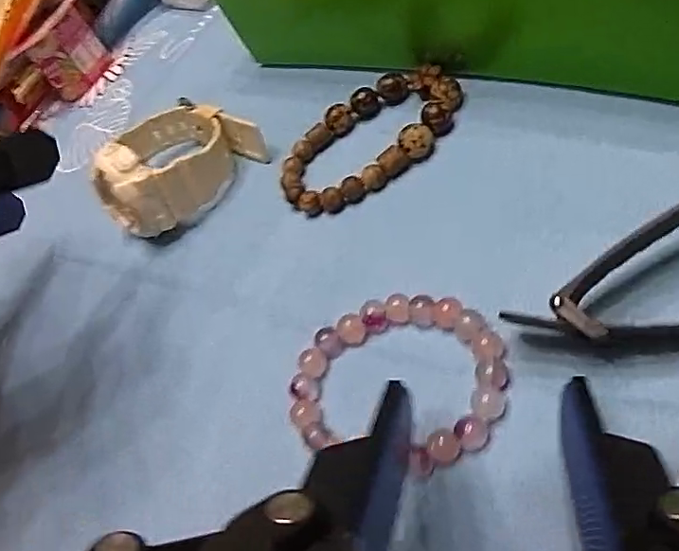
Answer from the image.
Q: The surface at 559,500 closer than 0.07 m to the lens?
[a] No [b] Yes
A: a
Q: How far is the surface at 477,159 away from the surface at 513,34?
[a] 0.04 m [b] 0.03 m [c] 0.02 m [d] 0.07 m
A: a
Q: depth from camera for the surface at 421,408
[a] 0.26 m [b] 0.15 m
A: b
